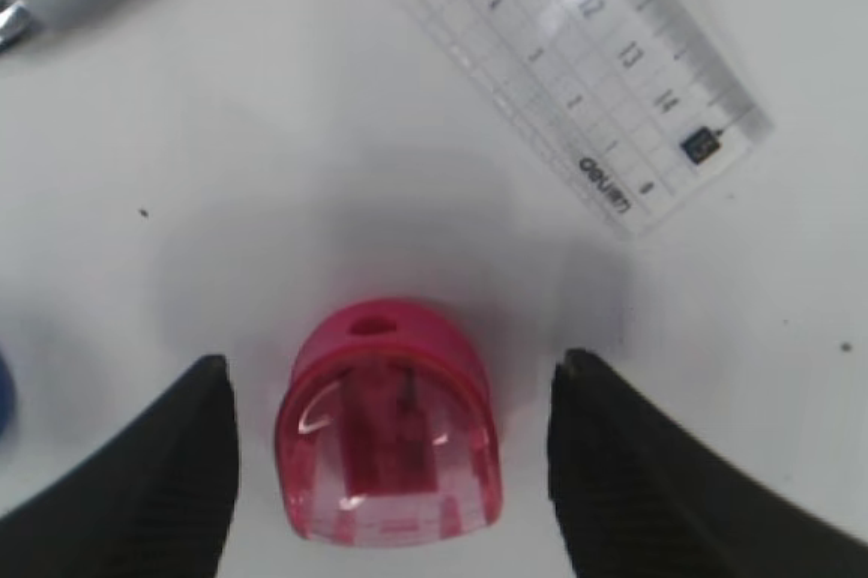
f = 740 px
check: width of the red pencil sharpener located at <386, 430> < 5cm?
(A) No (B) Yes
(B)
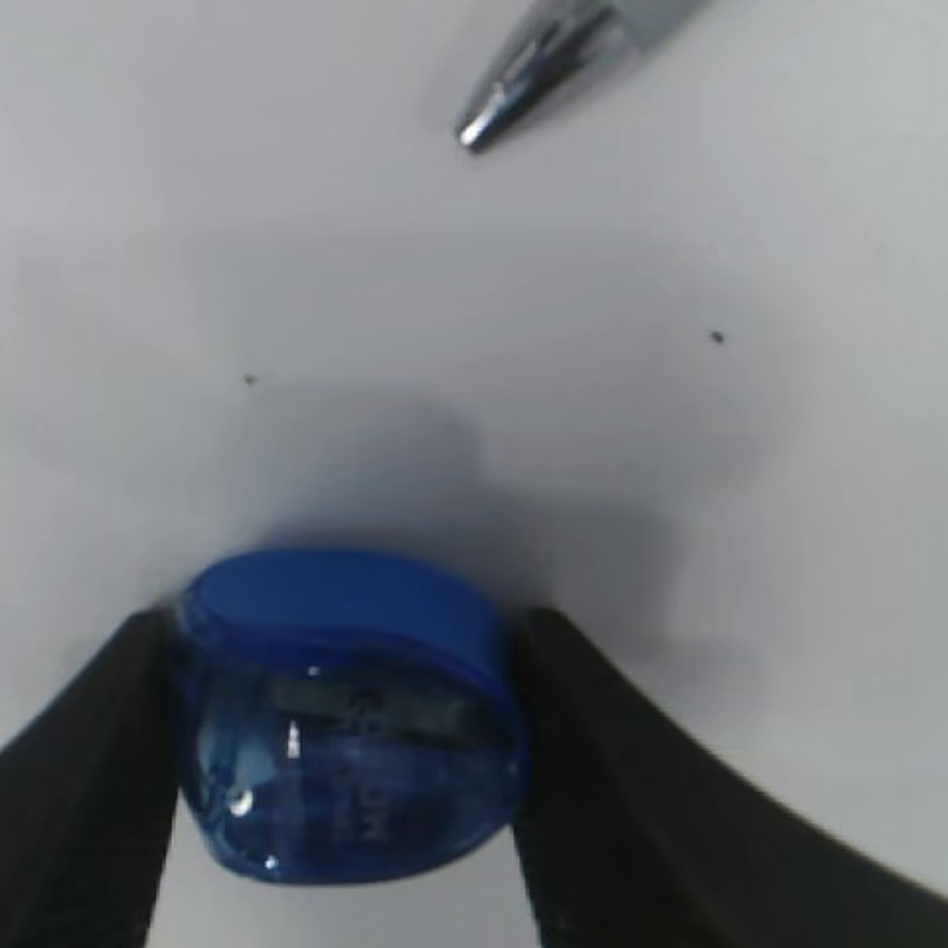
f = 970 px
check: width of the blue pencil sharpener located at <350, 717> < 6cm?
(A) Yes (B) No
(A)
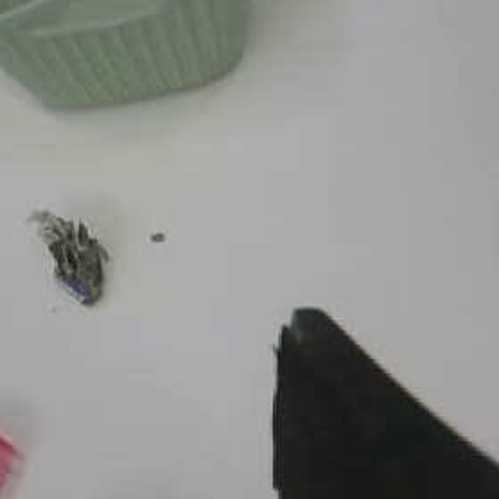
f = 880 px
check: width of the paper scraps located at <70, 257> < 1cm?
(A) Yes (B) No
(B)
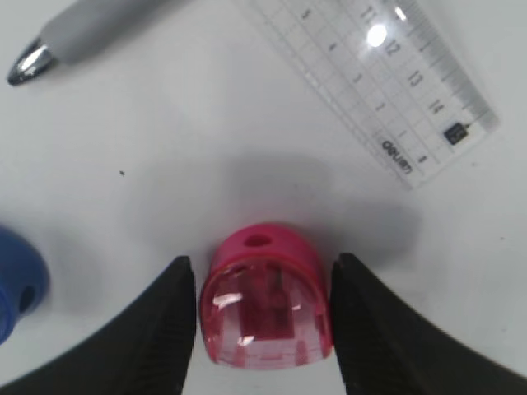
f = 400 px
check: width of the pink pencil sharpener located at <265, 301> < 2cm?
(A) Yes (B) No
(B)
